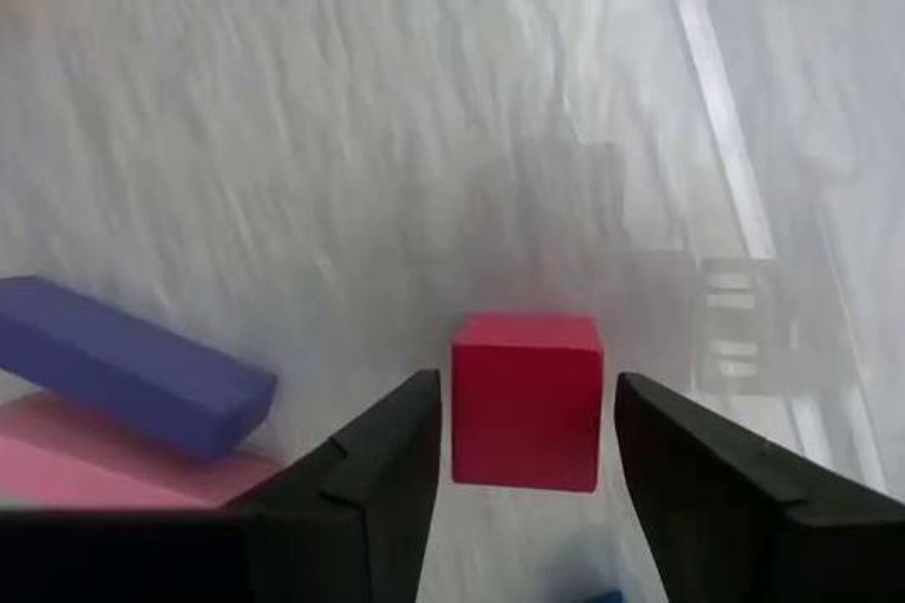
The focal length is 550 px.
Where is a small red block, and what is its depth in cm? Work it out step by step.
Location: (527, 421)
Edges: (450, 397), (601, 404)
Size in the image = √((601 − 450)² + (404 − 397)²) = 151 px
Physical size ≈ 2.9 cm
Distance from the camera = focal length × physical size / size in the image = 550 × 2.9 / 151 = 10.6 cm
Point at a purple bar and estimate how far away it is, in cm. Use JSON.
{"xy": [104, 359], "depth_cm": 12.5}
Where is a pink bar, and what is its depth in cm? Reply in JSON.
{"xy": [62, 461], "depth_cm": 13.1}
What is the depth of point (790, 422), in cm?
13.1
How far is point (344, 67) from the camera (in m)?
0.130
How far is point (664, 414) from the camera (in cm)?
8.7
